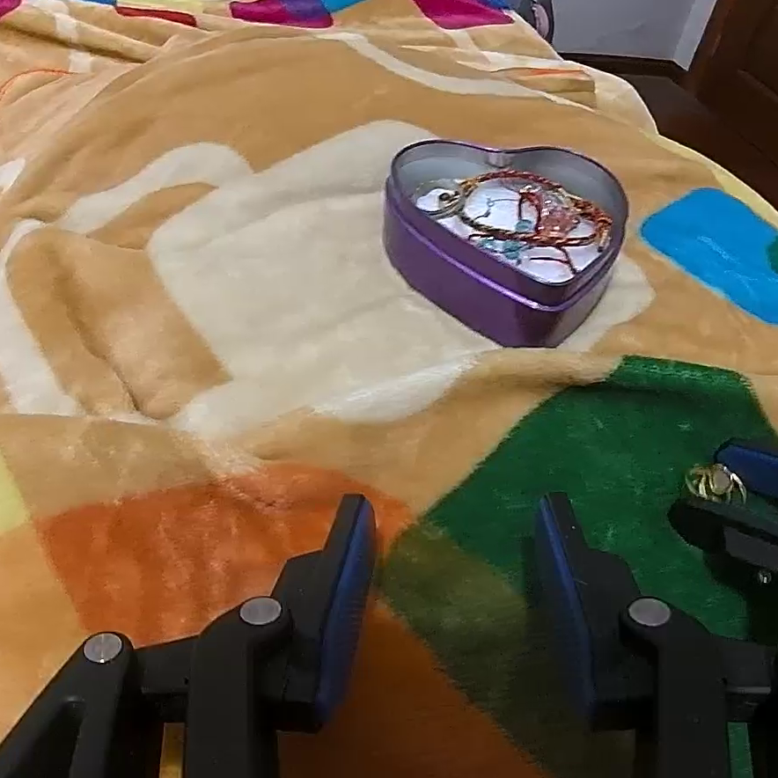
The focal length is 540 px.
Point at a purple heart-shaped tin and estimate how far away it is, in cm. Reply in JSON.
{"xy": [488, 292], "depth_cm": 18.4}
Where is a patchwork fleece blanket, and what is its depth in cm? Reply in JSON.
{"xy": [130, 333], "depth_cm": 16.8}
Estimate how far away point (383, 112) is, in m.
0.256
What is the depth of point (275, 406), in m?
0.160
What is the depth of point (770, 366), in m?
0.199
